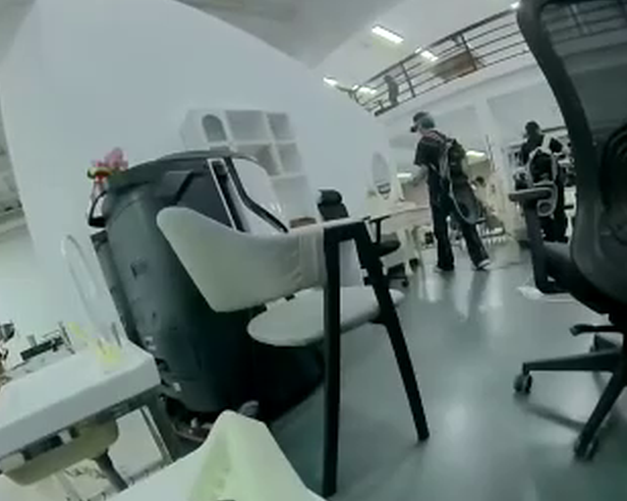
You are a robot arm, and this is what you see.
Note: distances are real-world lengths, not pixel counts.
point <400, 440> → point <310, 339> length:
48.1 cm
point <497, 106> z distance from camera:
483.6 cm
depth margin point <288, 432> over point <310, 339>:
29.1 cm
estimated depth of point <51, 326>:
327.2 cm
